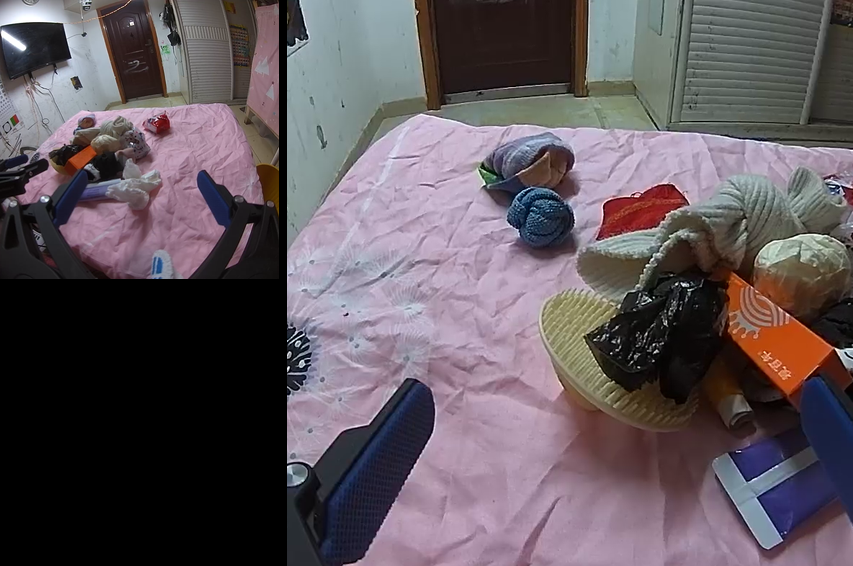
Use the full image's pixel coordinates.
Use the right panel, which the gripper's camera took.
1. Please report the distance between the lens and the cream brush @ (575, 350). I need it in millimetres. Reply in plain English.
About 168mm.
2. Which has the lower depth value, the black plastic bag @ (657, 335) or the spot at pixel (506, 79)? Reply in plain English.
I'd say the black plastic bag @ (657, 335).
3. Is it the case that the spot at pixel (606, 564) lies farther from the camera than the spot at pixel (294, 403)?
no
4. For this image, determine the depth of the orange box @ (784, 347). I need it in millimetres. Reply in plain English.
Estimated at 151mm.
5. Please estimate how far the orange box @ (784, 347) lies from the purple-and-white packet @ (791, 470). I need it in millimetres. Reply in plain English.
The distance is about 52mm.
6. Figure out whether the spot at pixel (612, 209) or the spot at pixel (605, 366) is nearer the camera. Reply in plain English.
That would be the spot at pixel (605, 366).
